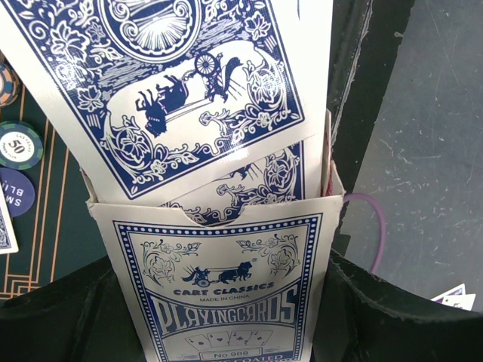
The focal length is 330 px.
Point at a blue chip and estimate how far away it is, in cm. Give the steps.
Location: (19, 190)
Edge pixels: (12, 170), (25, 212)
Size in the image = sqrt((25 - 12)^2 + (212 - 170)^2) = 44 px
True size: about 4.0 cm
Distance from the camera = focal length * true size / size in the image = 330 * 4.0 / 44 = 30.0 cm
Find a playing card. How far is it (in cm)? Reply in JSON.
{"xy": [176, 84], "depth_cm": 7.7}
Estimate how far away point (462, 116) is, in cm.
40.2
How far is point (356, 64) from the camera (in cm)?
34.6
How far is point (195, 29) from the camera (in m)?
0.073
